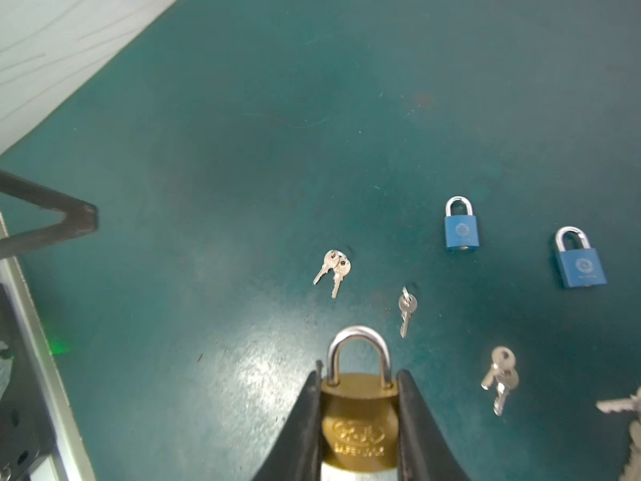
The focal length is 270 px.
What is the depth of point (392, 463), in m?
0.06
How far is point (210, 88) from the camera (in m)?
0.33
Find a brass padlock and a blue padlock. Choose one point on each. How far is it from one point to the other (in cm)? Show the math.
Brass padlock: pixel (360, 398), depth ≈ 7.6 cm
Blue padlock: pixel (579, 261), depth ≈ 19.3 cm
Gap across the image ≈ 15.8 cm
Depth gap = 19.3 - 7.6 = 11.7 cm
Distance = √(gap across the image² + depth gap²) = √(15.8² + 11.7²) = 19.7 cm
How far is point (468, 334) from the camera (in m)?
0.20
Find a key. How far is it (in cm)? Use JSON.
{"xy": [342, 267], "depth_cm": 23.3}
